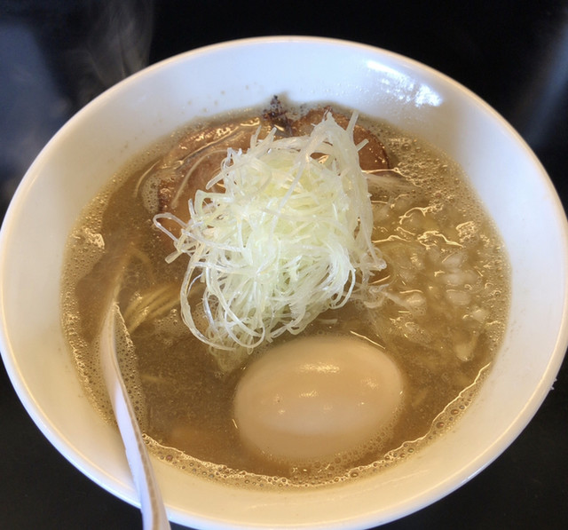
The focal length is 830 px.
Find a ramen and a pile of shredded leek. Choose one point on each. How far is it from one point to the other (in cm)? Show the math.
Ramen: at (378, 318), depth: about 28.4 cm
Pile of shredded leek: at (277, 237), depth: about 26.4 cm
Difference in the image plane: about 4.4 cm
Depth difference = 28.4 - 26.4 = 2.0 cm
Total distance = sqrt(difference in the image plane^2 + depth difference^2) = sqrt(4.4^2 + 2.0^2) = 4.8 cm
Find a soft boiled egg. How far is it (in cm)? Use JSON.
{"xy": [318, 399], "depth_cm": 25.9}
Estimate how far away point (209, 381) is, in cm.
27.3
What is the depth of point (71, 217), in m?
0.30
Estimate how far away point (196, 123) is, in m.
0.34
